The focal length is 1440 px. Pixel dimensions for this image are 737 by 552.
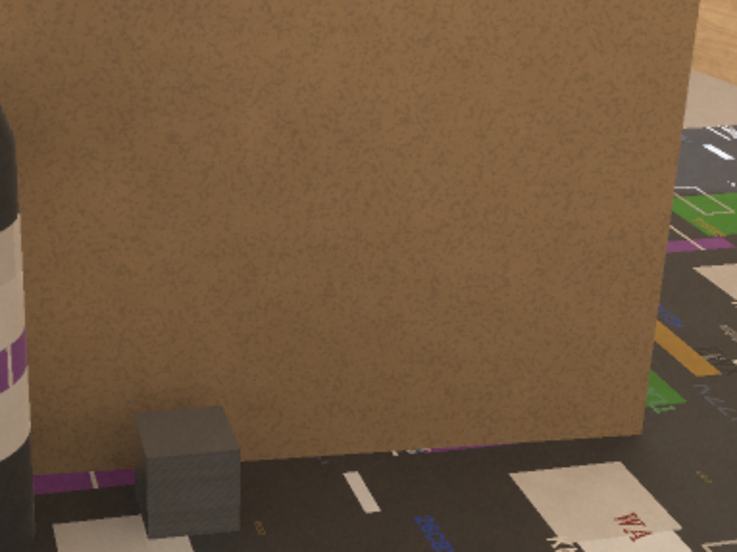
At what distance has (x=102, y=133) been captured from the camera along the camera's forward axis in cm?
46.7

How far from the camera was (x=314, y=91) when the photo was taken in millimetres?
479

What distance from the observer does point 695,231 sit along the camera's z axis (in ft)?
2.531

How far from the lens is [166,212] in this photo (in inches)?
19.01

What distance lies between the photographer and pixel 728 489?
529 millimetres

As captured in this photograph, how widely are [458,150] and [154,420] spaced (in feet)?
0.458

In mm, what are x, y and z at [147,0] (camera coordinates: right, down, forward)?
(-70, -88, 454)

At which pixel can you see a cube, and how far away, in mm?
(187, 472), 470 mm

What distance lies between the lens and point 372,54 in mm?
479

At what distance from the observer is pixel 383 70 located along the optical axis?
48.2cm

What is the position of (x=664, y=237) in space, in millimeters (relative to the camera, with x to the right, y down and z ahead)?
(106, -14, 532)

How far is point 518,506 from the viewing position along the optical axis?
510 mm
